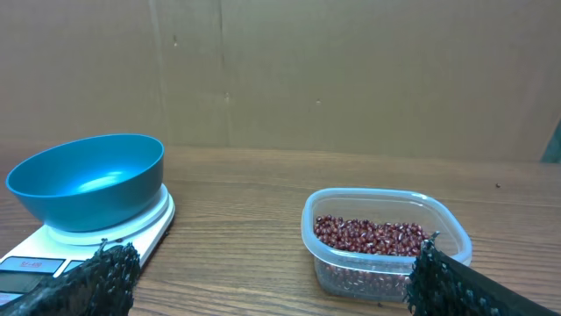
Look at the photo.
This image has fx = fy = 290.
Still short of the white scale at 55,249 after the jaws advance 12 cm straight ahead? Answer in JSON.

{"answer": true}

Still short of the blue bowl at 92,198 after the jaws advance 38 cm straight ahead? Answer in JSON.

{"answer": false}

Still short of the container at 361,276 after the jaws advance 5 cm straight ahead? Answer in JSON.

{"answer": true}

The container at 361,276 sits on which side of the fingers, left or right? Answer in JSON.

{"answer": "right"}

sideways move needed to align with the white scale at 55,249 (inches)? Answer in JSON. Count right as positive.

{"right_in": -10.0}

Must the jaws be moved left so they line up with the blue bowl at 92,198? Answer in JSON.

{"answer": true}

